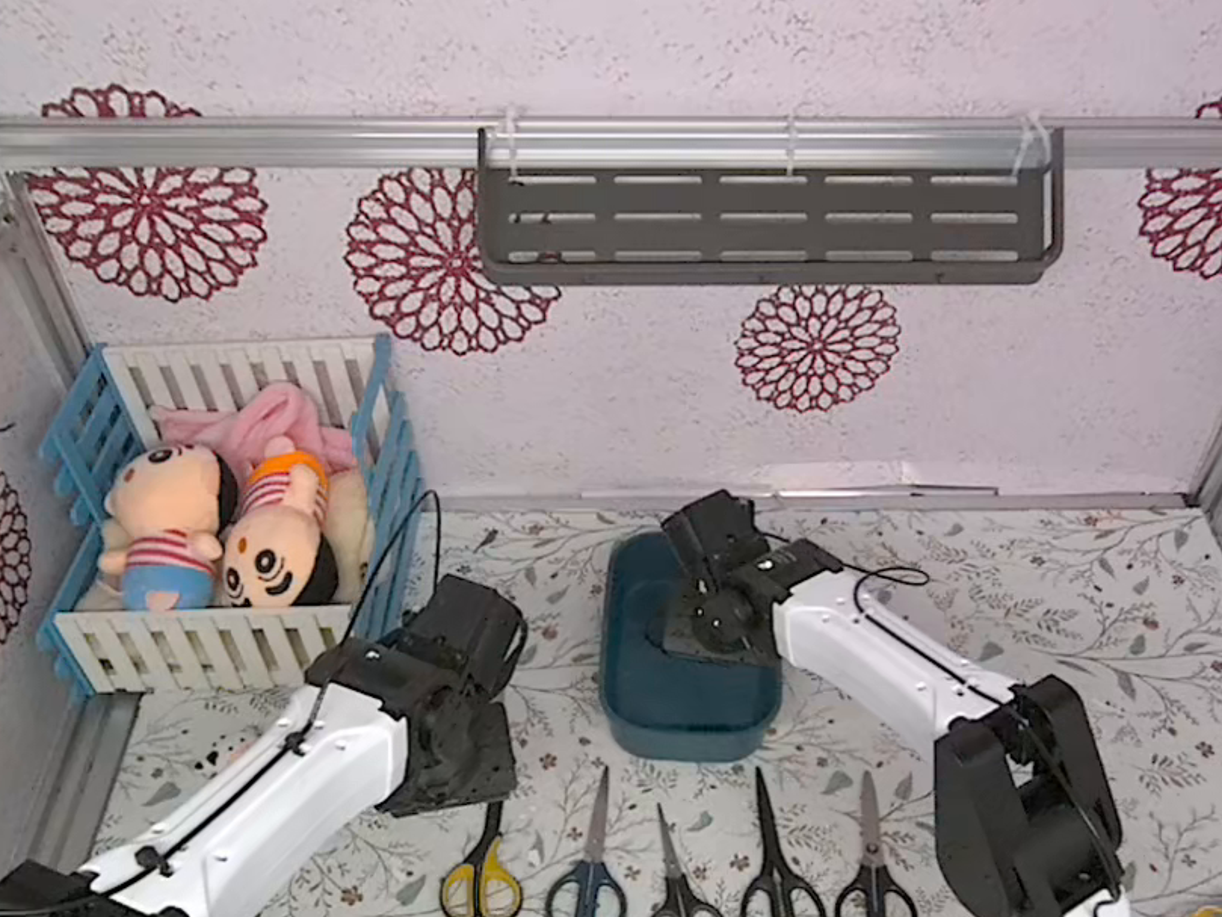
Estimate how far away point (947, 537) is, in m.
1.22
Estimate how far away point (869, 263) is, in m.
0.96
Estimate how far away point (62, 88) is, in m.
0.94
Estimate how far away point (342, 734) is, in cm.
58.2
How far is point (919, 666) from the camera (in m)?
0.69
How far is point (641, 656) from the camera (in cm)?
110.1
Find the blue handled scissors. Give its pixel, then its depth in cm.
(588, 899), 94.8 cm
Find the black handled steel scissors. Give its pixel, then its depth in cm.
(873, 905), 93.6 cm
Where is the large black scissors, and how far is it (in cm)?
(783, 908), 93.5 cm
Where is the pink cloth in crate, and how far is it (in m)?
(284, 411), 1.108 m
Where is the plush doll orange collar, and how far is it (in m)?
(274, 553), 1.004 m
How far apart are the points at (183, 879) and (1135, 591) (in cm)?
100.3
